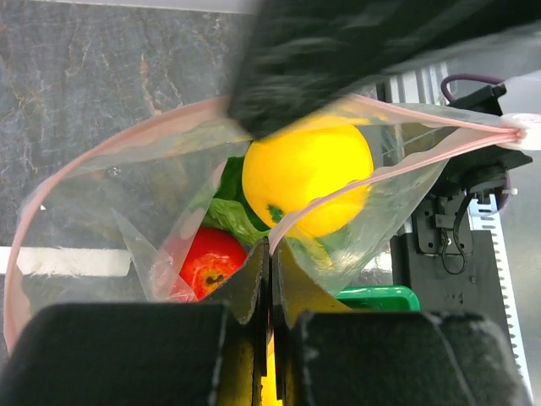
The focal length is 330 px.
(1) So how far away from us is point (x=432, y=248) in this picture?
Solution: Roughly 40.1 centimetres from the viewpoint.
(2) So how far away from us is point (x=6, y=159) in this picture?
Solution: Roughly 40.7 centimetres from the viewpoint.
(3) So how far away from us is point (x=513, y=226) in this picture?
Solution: Roughly 42.4 centimetres from the viewpoint.
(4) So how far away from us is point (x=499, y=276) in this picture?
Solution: Roughly 39.9 centimetres from the viewpoint.
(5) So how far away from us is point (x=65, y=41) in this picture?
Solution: Roughly 46.3 centimetres from the viewpoint.
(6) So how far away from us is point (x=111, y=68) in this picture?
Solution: Roughly 45.4 centimetres from the viewpoint.
